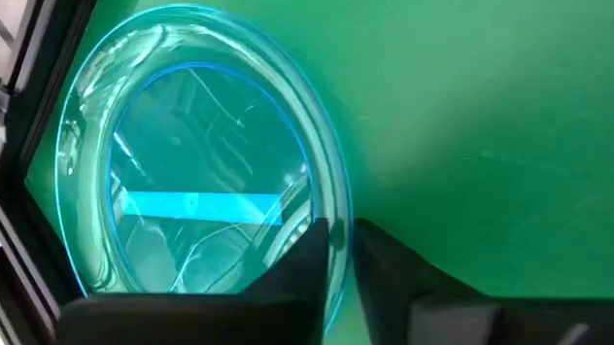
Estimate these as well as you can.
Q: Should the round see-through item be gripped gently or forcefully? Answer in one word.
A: Gently
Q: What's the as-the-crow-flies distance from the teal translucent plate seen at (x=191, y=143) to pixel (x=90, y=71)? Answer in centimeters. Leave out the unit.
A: 6.9
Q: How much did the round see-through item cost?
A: Can't tell from the photo.
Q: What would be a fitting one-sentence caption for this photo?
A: A dark gripper reaches toward a clear, bluish round dish on a green surface.
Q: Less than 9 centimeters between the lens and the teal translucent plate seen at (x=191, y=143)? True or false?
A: false
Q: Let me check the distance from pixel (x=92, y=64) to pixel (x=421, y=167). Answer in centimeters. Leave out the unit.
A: 15.1
